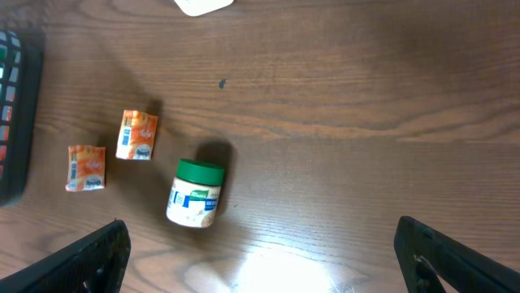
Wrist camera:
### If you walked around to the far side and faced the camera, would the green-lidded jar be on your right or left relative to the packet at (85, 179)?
left

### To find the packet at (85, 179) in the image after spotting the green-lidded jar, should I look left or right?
left

